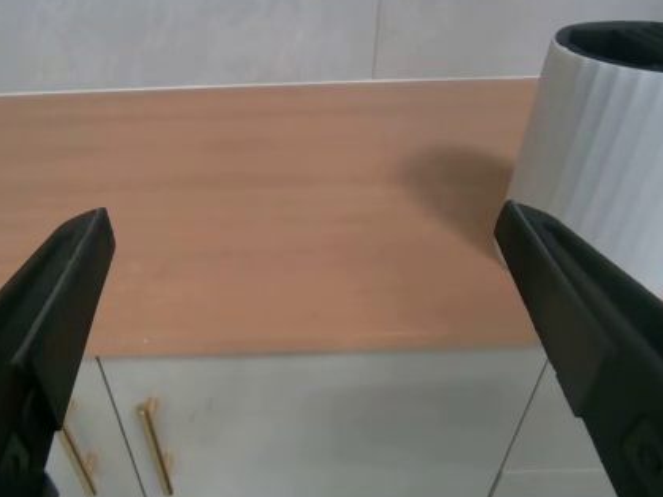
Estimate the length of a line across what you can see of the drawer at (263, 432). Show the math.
True span ≈ 39.8 cm
Endpoints: (127, 436), (516, 426)
Span in pixels = sqrt((516 - 127)^2 + (436 - 426)^2) = 389 px
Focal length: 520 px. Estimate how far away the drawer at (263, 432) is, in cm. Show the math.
Distance = focal length * true span / span in pixels = 520 * 39.8 / 389 = 53.2 cm
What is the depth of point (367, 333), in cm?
43.0
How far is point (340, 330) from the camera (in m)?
0.433
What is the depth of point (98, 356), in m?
0.419
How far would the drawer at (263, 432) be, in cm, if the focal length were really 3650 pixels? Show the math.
Distance = focal length * true span / span in pixels = 3650 * 39.8 / 389 = 373.4 cm
